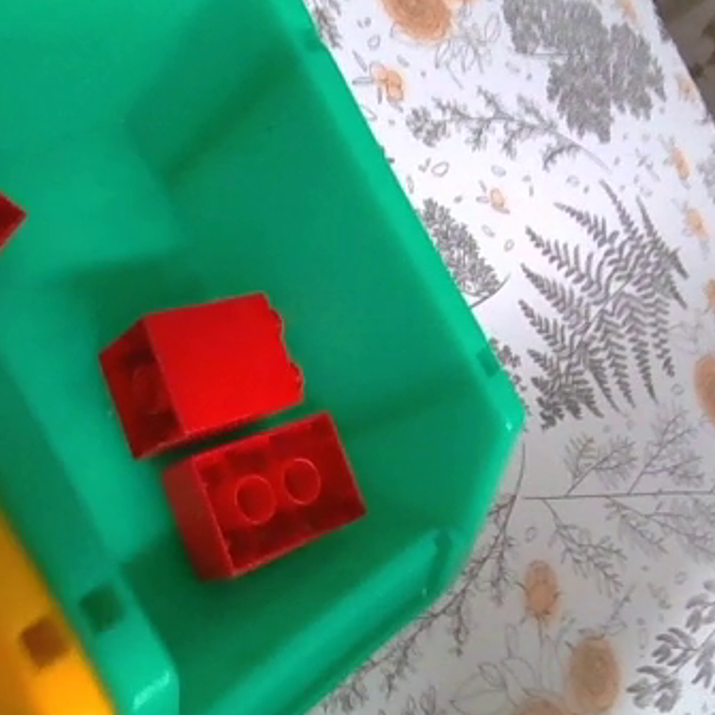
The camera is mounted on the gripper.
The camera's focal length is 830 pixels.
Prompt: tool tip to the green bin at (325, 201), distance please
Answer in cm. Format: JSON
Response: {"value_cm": 14.0}

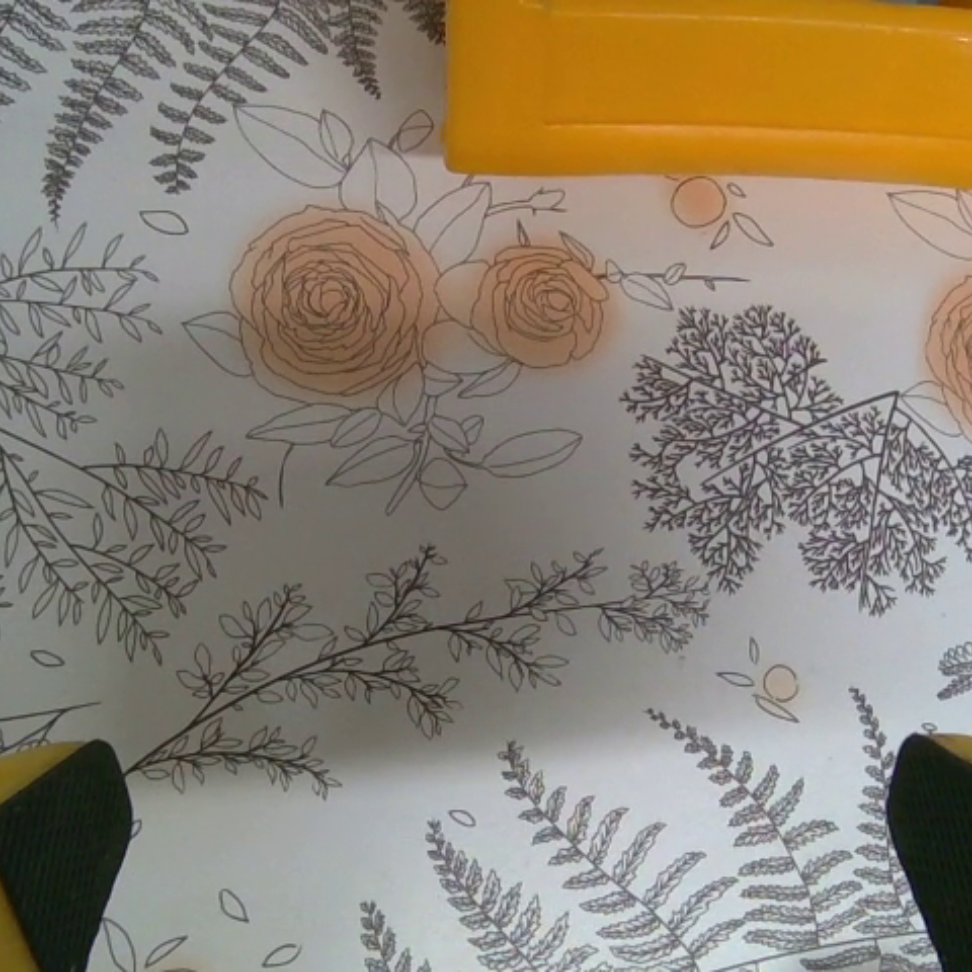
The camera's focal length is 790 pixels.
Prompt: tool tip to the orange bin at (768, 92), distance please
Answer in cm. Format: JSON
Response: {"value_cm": 11.7}

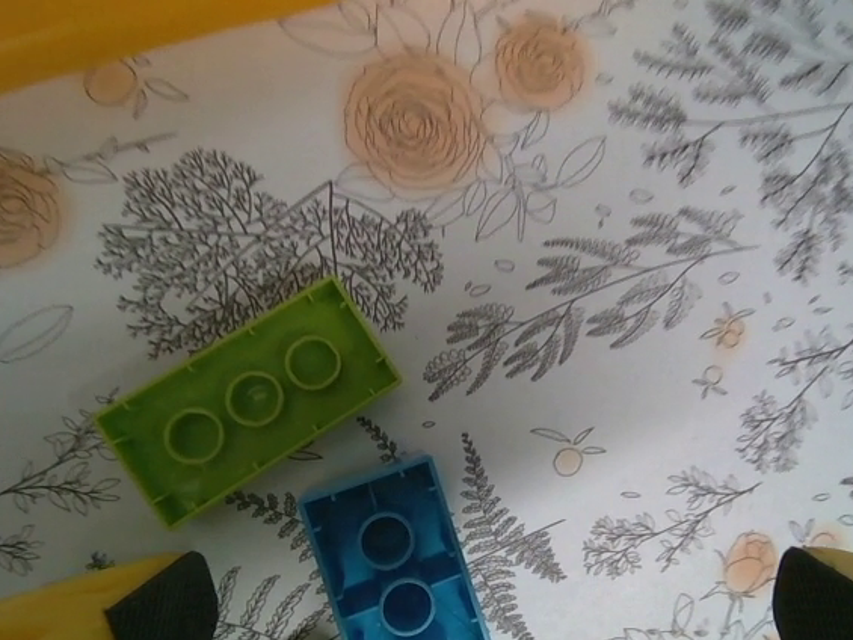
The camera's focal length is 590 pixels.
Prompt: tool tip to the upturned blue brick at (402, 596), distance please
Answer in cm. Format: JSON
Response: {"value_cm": 5.1}

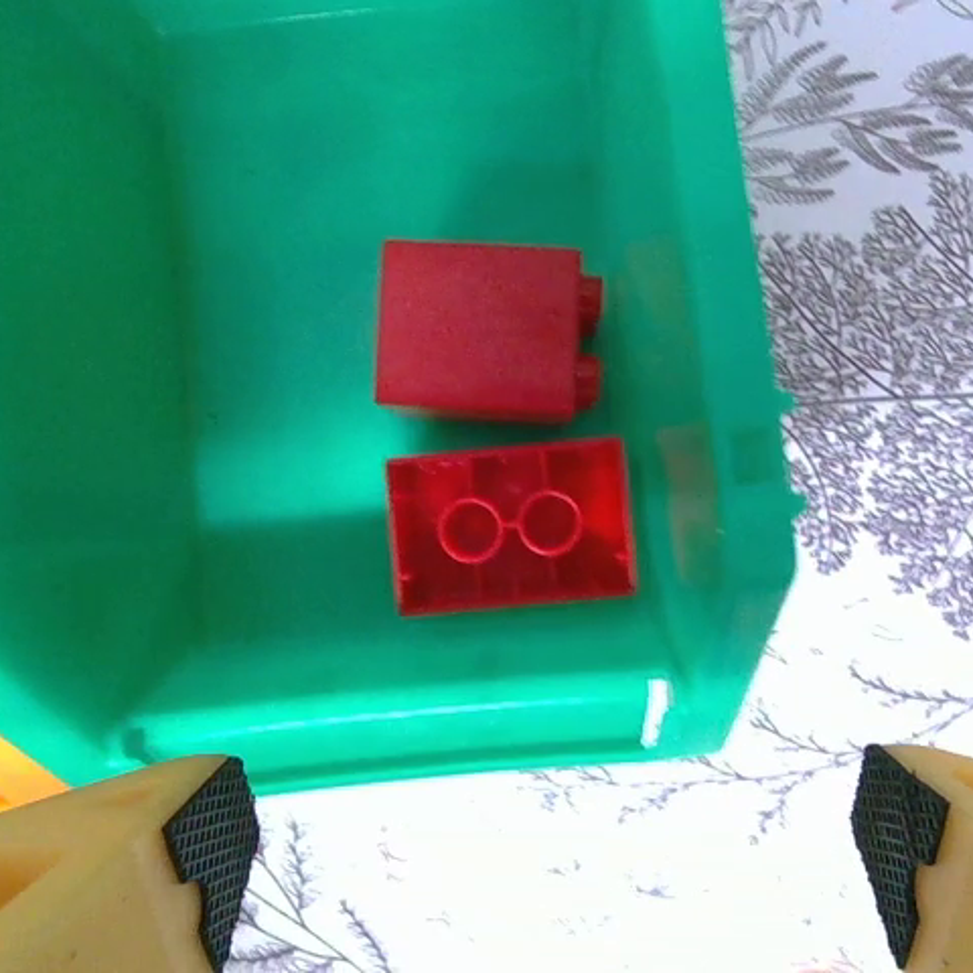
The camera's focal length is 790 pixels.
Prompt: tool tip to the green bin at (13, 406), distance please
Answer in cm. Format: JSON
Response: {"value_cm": 9.5}

